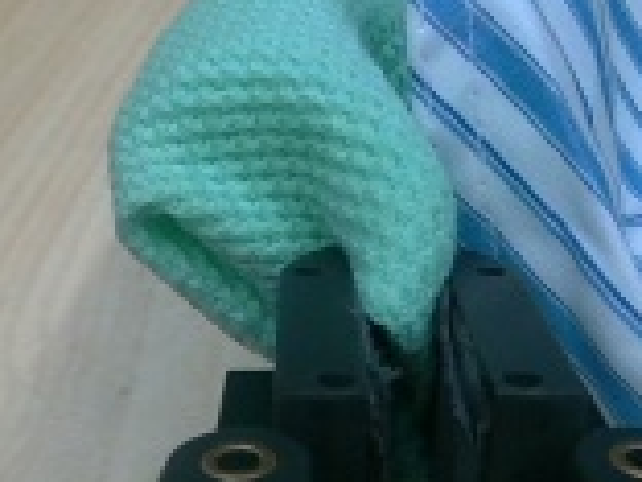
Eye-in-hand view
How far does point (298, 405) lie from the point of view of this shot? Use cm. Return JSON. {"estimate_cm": 7.8}
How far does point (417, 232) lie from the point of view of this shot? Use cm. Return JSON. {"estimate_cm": 9.8}
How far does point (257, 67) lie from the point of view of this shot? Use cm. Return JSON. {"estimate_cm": 10.2}
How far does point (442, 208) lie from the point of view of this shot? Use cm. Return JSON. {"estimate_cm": 9.8}
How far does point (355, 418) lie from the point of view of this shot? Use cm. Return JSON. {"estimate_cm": 7.8}
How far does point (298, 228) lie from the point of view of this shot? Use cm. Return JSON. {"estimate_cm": 10.7}
